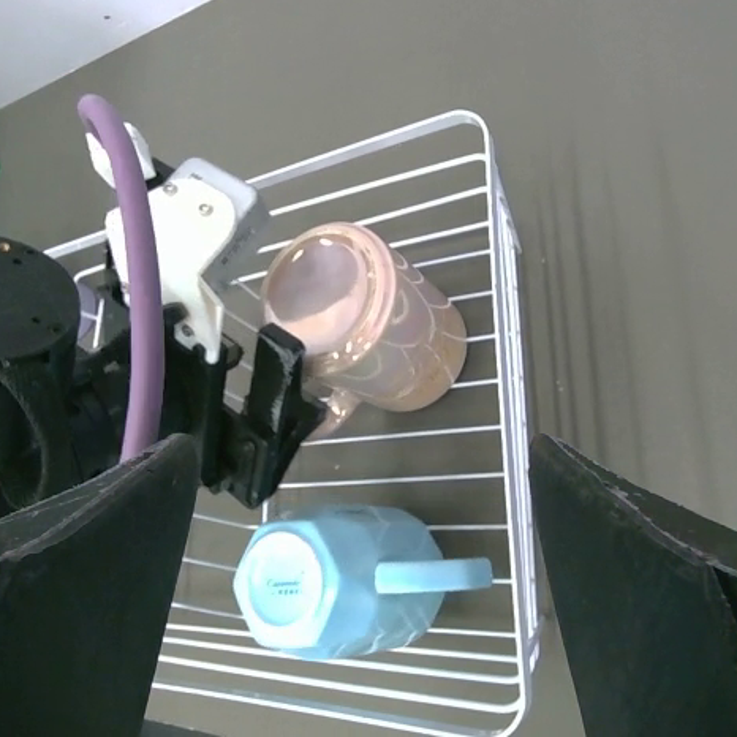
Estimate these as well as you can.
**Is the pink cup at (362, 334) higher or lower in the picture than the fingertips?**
In the picture, the pink cup at (362, 334) appears higher than the fingertips.

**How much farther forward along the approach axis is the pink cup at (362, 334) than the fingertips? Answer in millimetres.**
I'd say 121 millimetres.

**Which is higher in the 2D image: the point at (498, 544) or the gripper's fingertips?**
The gripper's fingertips are higher in the 2D image.

